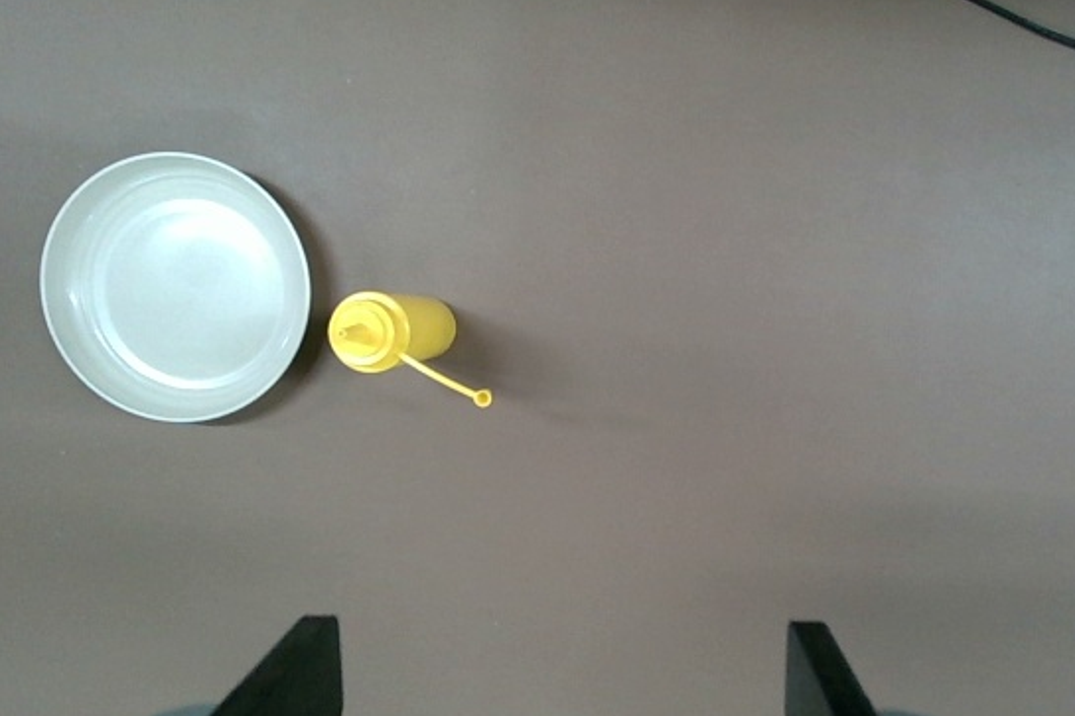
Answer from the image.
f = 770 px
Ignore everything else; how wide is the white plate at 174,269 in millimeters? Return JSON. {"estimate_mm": 197}
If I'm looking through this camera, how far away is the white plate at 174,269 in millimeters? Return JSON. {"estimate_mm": 576}
